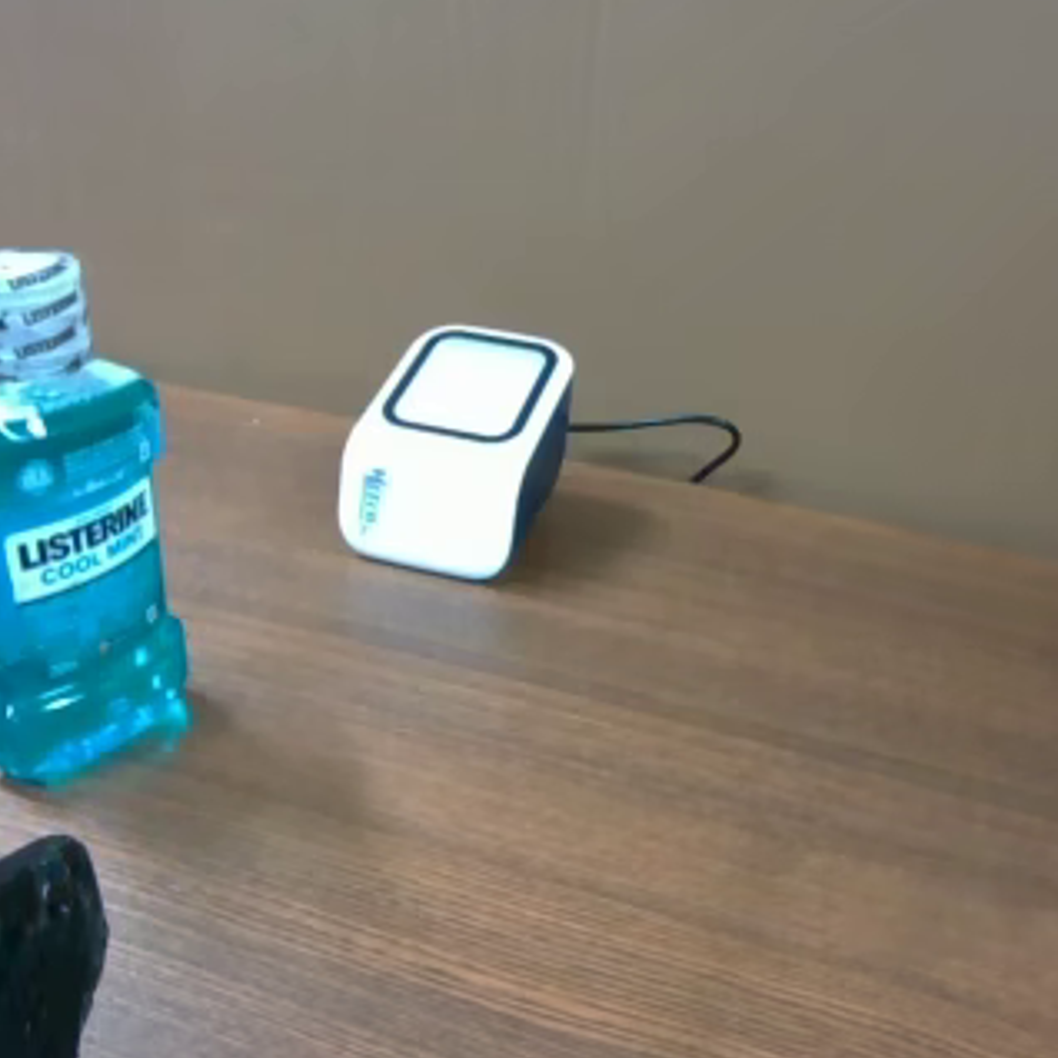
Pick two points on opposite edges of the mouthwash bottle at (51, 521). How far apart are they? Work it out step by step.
Actual size ≈ 17.2 cm
Edge pixels: (12, 251), (86, 765)
Size in the image = √((86 - 12)² + (765 - 251)²) = 519 px
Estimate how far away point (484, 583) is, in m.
0.52
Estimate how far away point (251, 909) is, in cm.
32.7
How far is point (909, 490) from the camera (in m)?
0.64
